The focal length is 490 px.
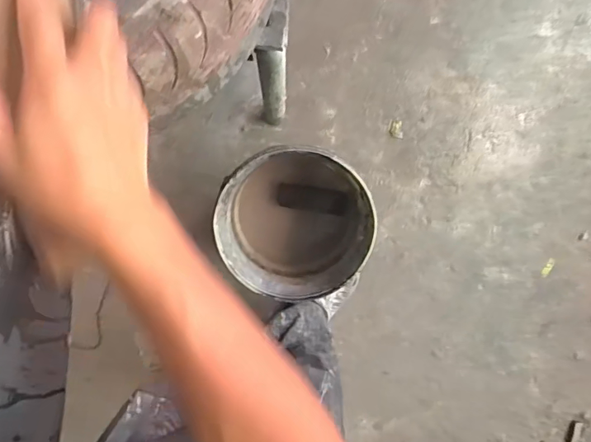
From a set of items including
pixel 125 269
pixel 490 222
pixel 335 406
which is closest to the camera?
pixel 125 269

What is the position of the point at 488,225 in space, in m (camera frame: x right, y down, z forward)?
(0.487, 0.011, 1.231)

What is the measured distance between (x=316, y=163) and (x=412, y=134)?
9.95 inches

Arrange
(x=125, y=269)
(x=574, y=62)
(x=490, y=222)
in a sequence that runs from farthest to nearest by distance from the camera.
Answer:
(x=490, y=222) → (x=574, y=62) → (x=125, y=269)

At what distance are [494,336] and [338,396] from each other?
66.3 centimetres

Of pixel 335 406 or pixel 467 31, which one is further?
pixel 467 31

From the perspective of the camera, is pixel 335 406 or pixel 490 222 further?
pixel 490 222

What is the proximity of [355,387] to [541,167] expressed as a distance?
28.45 inches

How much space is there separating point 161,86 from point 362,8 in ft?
2.901

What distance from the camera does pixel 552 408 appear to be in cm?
127.1

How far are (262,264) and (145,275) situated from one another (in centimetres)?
85.3

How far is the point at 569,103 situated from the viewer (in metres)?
1.121

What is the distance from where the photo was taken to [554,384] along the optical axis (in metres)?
1.233

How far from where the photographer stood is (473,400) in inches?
51.37

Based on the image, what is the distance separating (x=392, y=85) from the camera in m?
1.178

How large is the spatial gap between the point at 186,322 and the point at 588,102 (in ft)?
3.778

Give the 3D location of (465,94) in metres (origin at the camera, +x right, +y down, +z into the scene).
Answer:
(0.400, -0.299, 1.149)

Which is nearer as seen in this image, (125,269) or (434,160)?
(125,269)

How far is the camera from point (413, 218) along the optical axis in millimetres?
1244

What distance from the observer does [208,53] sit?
398 millimetres

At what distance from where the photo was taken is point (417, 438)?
137.9 centimetres

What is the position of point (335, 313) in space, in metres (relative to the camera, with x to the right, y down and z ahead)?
(0.105, 0.244, 1.279)

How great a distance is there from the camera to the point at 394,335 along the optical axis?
4.444ft
